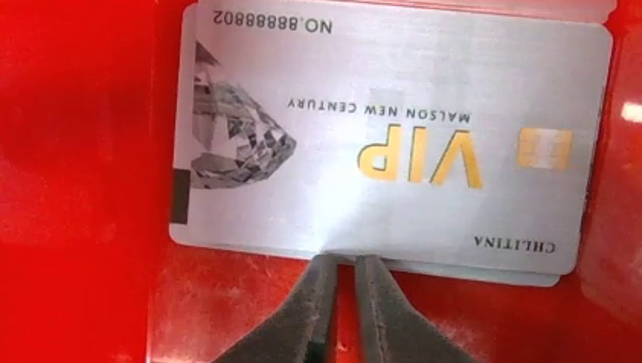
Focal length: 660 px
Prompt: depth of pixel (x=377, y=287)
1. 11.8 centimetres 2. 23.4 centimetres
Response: 1.

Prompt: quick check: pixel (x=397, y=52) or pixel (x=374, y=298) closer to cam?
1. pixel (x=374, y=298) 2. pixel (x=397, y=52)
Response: 1.

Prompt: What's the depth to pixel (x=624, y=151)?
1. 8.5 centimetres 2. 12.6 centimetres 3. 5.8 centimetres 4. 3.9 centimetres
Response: 2.

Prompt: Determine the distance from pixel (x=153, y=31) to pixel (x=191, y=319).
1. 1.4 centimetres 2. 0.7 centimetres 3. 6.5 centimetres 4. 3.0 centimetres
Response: 3.

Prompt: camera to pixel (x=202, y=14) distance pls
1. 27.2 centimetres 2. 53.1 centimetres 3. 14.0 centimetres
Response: 3.

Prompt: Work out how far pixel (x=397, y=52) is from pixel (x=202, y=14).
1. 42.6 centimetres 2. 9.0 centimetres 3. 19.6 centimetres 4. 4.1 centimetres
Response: 4.

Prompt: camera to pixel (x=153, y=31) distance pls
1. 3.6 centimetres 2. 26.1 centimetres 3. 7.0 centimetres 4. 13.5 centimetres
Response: 4.

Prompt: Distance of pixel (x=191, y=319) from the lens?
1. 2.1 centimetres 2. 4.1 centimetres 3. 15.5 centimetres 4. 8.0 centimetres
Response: 3.

